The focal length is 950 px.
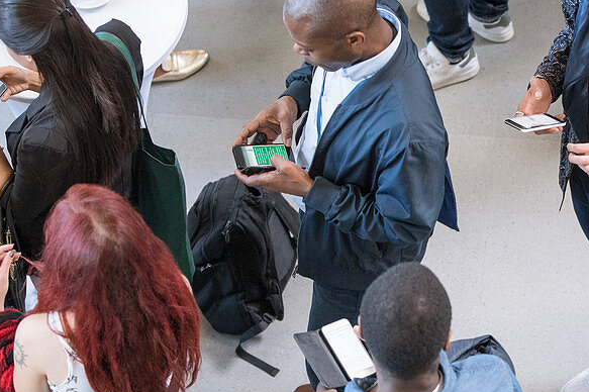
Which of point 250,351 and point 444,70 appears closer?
point 250,351

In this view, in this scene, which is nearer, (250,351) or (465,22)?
(250,351)

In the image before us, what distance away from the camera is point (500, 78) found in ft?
13.9

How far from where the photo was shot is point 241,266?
3220 mm

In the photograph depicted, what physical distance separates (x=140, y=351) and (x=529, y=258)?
6.72 feet

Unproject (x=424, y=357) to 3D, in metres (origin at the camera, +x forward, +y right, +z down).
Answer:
(1.64, 0.23, 0.28)

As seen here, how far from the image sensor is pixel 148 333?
1.84 meters

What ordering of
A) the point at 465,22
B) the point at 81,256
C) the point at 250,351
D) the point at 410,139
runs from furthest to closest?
the point at 465,22, the point at 250,351, the point at 410,139, the point at 81,256

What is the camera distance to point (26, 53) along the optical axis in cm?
226

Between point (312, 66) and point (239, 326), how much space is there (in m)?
1.05

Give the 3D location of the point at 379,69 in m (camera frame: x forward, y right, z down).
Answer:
(2.29, 0.20, -0.30)

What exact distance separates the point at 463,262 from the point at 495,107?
34.7 inches

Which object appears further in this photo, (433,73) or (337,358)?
(433,73)

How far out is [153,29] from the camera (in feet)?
9.93

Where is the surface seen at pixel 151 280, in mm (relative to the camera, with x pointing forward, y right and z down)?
(1837, -278, 164)

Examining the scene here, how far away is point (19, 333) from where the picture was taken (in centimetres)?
186

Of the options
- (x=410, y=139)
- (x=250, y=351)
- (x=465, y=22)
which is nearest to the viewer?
(x=410, y=139)

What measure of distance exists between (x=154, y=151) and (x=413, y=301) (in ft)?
3.73

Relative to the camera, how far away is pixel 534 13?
4534 millimetres

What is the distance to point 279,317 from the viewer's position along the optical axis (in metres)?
3.27

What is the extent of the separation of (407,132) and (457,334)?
1.25m

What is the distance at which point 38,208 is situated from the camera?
2.40m

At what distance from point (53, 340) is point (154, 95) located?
266cm
